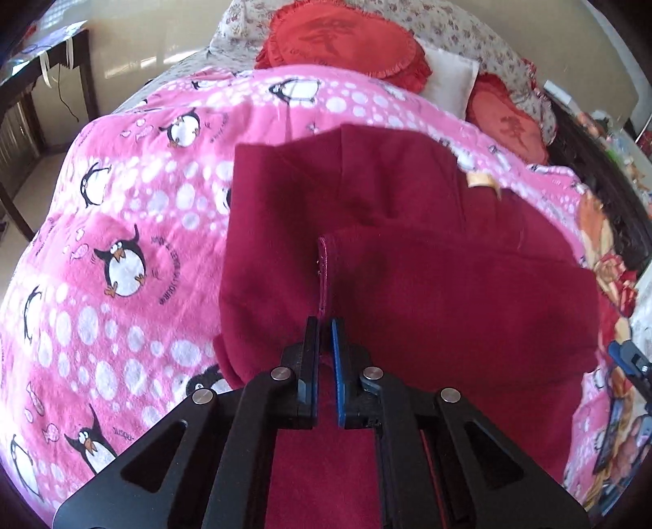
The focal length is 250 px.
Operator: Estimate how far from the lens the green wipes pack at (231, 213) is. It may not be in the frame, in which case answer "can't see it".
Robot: can't see it
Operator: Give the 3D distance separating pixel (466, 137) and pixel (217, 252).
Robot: 33.7 cm
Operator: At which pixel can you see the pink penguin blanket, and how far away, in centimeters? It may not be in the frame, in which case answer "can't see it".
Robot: (122, 203), 15.5 cm
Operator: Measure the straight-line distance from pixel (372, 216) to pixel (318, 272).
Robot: 5.7 cm
